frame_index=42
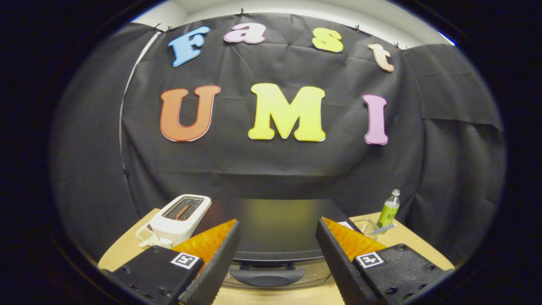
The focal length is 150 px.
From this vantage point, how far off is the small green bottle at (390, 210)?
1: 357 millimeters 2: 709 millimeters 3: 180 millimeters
1

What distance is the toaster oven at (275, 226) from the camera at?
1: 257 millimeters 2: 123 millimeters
1

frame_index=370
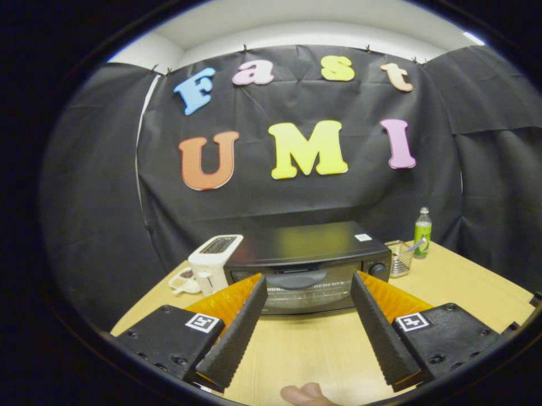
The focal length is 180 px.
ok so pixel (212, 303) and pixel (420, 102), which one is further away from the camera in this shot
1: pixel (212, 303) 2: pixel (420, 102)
2

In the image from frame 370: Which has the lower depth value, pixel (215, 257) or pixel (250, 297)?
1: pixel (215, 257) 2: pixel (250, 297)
2

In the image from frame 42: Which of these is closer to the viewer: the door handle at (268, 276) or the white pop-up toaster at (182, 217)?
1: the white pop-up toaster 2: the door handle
2

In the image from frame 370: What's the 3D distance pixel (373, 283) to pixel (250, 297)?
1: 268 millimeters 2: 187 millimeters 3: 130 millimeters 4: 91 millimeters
4

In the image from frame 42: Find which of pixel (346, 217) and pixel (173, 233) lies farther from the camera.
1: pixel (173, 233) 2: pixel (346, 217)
2

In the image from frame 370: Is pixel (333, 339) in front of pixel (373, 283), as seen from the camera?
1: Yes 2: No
2

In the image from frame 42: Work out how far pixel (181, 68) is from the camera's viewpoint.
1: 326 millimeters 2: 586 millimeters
2

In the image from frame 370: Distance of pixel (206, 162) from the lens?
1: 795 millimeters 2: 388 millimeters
1

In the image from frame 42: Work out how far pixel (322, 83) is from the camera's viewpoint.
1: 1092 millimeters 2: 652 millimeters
2

